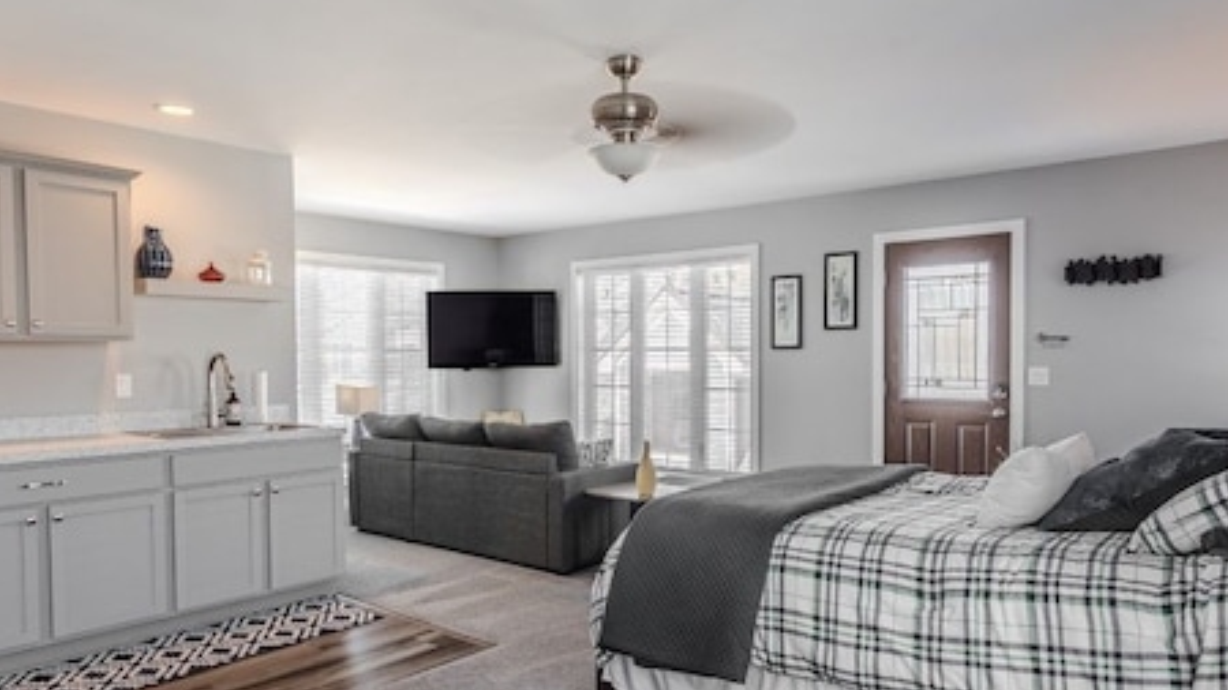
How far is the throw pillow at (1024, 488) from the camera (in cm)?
270.5
